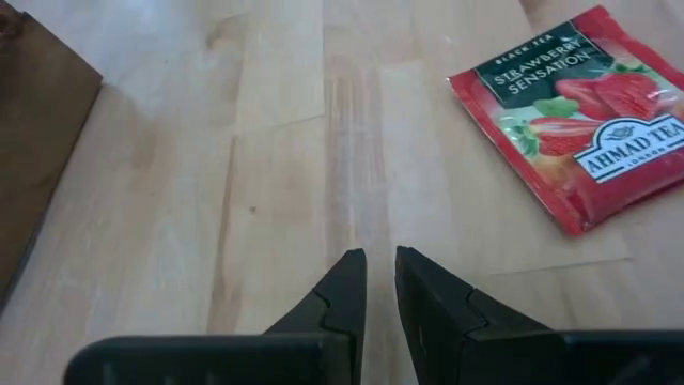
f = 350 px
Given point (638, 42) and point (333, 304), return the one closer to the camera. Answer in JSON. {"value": "point (333, 304)"}
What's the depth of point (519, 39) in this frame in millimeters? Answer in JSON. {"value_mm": 145}
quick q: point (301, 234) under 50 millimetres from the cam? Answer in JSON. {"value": false}
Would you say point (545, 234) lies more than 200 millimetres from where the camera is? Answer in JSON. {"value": false}
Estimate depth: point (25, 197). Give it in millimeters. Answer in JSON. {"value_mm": 174}
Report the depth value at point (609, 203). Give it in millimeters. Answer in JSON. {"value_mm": 103}
